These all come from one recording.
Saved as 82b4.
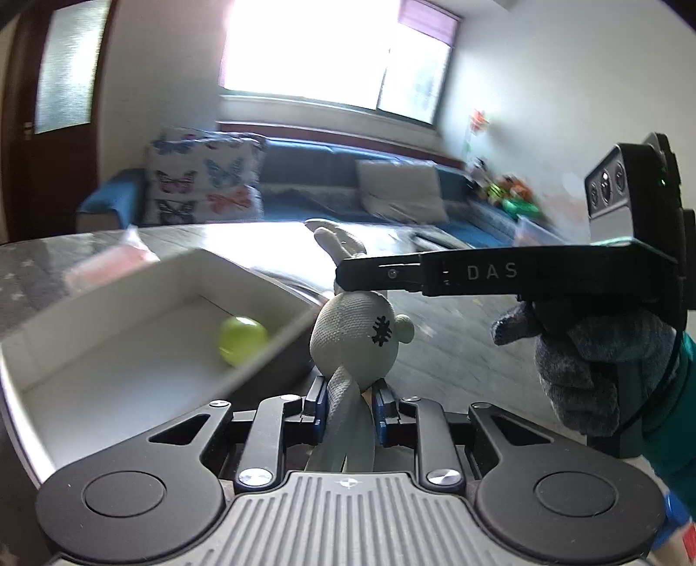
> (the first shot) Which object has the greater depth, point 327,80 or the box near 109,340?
point 327,80
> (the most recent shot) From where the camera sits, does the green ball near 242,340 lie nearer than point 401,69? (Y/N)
Y
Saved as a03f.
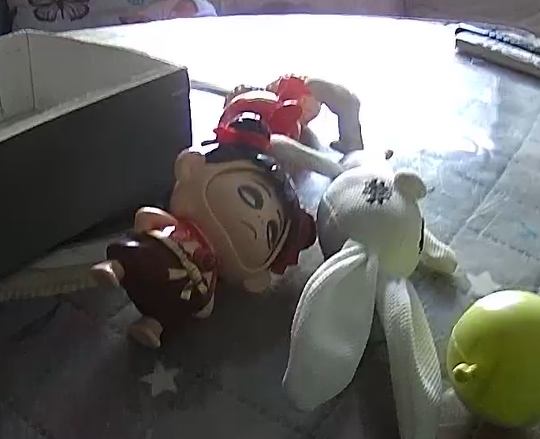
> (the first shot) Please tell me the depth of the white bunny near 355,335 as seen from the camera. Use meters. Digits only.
0.14
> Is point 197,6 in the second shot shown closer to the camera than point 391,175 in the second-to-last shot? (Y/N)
Y
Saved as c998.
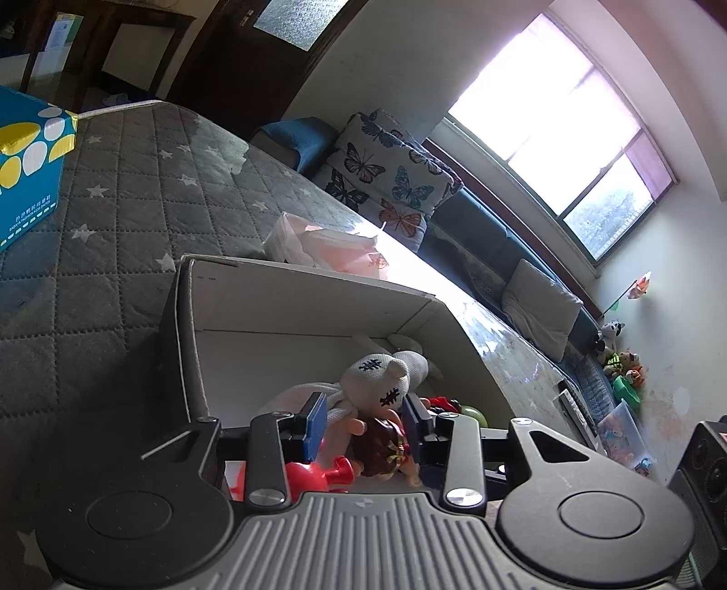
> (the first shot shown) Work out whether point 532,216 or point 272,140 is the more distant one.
point 532,216
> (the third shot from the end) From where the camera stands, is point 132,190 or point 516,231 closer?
point 132,190
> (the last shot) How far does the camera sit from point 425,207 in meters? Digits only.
1.55
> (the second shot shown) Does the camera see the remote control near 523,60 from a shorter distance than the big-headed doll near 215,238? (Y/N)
N
